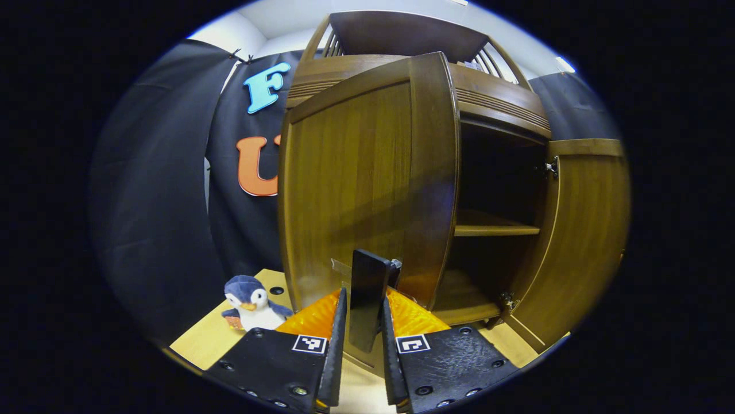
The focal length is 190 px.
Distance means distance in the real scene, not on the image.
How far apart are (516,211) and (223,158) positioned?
104.0 cm

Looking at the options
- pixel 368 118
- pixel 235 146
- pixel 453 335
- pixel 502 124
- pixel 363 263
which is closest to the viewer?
pixel 453 335

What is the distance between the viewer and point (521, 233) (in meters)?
0.260

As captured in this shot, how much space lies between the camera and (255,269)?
0.737 meters

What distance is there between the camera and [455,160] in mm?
121

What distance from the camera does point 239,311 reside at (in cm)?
27.9

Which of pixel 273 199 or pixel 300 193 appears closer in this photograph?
pixel 300 193

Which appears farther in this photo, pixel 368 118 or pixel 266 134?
pixel 266 134

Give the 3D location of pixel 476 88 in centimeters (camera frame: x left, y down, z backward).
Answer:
(-19.4, -24.2, -21.1)

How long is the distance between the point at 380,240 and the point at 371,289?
58 millimetres

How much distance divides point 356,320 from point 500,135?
391mm

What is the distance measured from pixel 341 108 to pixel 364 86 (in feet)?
0.138

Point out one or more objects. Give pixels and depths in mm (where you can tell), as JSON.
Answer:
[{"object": "pale wooden floor", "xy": [206, 340]}, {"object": "small plush penguin", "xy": [251, 295], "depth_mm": 278}]

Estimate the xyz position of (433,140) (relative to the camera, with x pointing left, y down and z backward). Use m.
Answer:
(-0.052, -0.062, -0.129)

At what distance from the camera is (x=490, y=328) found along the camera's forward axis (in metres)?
0.336

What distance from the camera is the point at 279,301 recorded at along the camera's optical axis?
0.525 meters

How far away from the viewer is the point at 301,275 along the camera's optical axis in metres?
0.297

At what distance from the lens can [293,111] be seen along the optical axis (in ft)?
0.804
